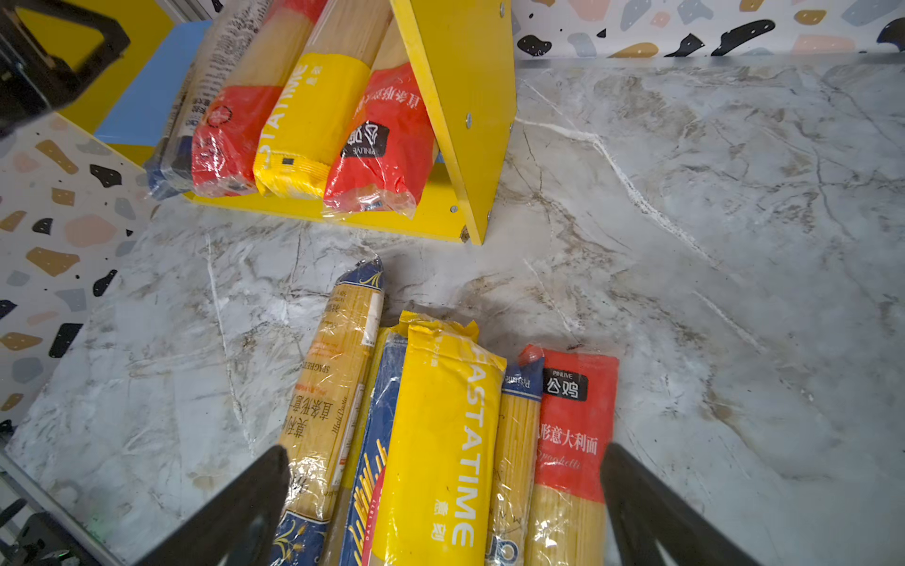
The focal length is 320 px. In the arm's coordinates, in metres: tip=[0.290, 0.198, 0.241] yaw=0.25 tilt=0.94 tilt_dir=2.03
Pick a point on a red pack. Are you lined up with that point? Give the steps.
Red pack: pixel (384, 162)
Going straight down, the gripper lands at: (504, 447)
Error right in the image ≈ -0.051 m
Error up in the image ≈ 0.162 m
Image right, in the arm's axes = (cos(yaw), sin(yaw)) = (cos(0.25), sin(0.25)) = (0.969, 0.247)
Image up, in the arm's axes = (-sin(yaw), cos(yaw)) = (-0.247, 0.969)
Move = error right × image right + error up × image up = -0.051 × (0.969, 0.247) + 0.162 × (-0.247, 0.969) = (-0.089, 0.144) m
Goal = tip + move = (0.290, 0.198) + (-0.089, 0.144) = (0.201, 0.342) m
Distance to move = √((-0.089)² + 0.144²) = 0.169 m
Lined up (within 0.02 m)? 0.169 ≥ 0.02, so no
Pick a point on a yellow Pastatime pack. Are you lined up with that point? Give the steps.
Yellow Pastatime pack: pixel (303, 134)
Going straight down, the gripper lands at: (504, 447)
Error right in the image ≈ -0.125 m
Error up in the image ≈ 0.209 m
Image right, in the arm's axes = (cos(yaw), sin(yaw)) = (cos(0.25), sin(0.25)) = (0.969, 0.247)
Image up, in the arm's axes = (-sin(yaw), cos(yaw)) = (-0.247, 0.969)
Move = error right × image right + error up × image up = -0.125 × (0.969, 0.247) + 0.209 × (-0.247, 0.969) = (-0.173, 0.172) m
Goal = tip + move = (0.290, 0.198) + (-0.173, 0.172) = (0.117, 0.370) m
Distance to move = √((-0.173)² + 0.172²) = 0.244 m
Lined up (within 0.02 m)? 0.244 ≥ 0.02, so no
